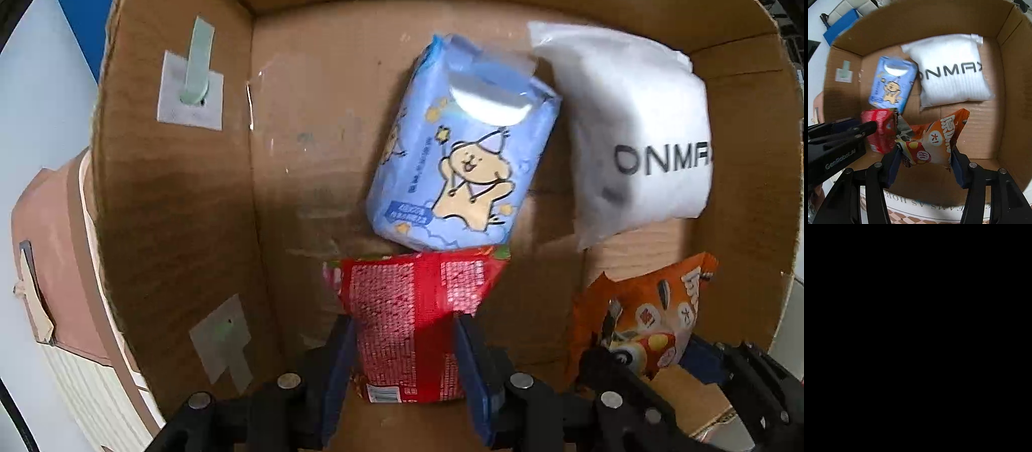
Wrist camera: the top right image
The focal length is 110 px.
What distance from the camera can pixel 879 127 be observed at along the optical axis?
0.593ft

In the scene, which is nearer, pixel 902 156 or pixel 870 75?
pixel 902 156

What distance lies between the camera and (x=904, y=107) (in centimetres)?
21.8

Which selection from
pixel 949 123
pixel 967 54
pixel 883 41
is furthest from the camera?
pixel 883 41

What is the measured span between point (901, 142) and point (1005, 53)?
0.757 ft

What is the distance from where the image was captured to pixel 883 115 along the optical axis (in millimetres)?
185

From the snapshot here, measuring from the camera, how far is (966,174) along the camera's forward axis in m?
0.063

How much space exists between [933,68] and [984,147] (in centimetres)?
17.6

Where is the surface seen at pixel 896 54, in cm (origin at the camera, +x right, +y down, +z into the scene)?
(-5.5, -13.0, 21.6)

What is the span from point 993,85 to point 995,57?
0.062 m

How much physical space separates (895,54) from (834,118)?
0.632 ft

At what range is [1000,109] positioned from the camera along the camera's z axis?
16.4cm

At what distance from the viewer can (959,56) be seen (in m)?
0.137

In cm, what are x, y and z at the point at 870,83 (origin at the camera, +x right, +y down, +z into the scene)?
(-12.2, -7.0, 23.7)

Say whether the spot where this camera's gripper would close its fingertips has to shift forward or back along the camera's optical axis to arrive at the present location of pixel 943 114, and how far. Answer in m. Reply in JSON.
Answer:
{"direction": "forward", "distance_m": 0.072}

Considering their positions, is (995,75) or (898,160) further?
(995,75)

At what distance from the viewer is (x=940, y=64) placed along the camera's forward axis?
0.482 feet

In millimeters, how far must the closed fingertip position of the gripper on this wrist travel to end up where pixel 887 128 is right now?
93

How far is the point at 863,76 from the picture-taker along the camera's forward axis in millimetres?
241

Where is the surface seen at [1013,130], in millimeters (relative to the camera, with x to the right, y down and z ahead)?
(156, 30, 127)

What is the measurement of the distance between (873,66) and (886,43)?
6.7 cm

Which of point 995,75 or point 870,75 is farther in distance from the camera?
point 870,75

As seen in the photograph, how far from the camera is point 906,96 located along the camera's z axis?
198 mm

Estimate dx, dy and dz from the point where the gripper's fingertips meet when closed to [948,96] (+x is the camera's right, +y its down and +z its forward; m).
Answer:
(0.036, -0.066, 0.034)

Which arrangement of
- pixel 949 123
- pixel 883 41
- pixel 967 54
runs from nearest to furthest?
pixel 949 123
pixel 967 54
pixel 883 41

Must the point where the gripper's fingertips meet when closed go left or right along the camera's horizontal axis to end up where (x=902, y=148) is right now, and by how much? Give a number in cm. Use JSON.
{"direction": "left", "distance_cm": 2.5}

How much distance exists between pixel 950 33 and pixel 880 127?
228 mm
